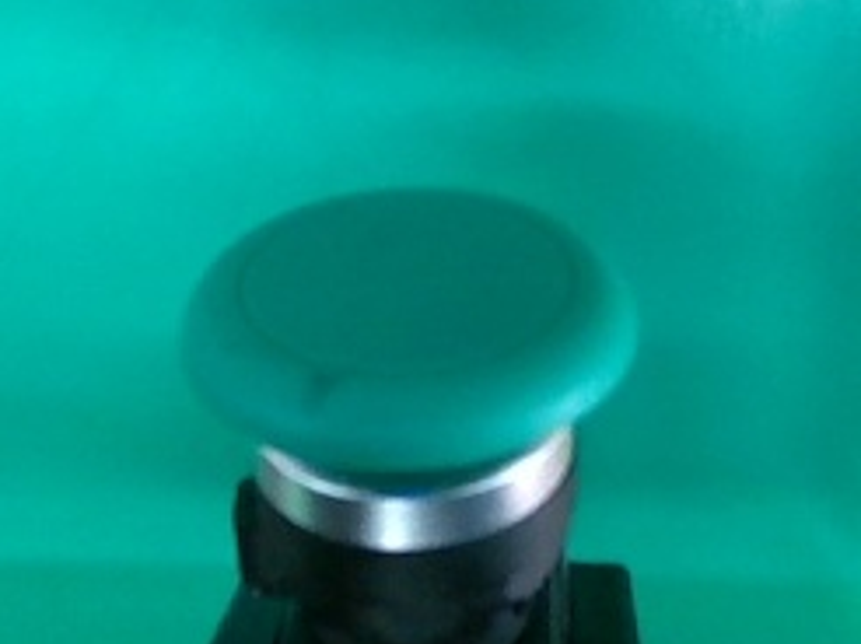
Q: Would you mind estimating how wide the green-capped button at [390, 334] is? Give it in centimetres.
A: about 3.9 centimetres
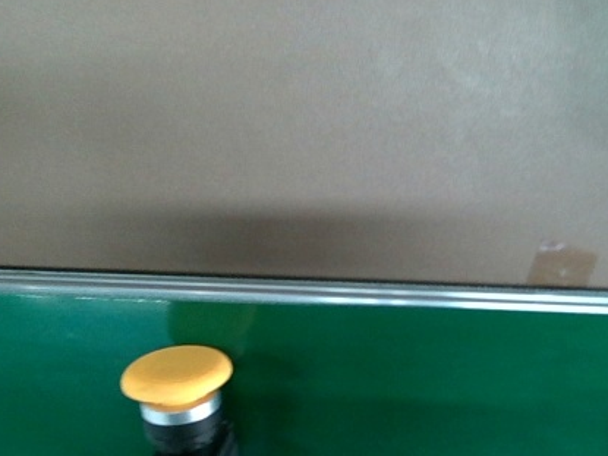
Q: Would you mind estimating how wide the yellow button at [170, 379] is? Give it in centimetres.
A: about 3.9 centimetres
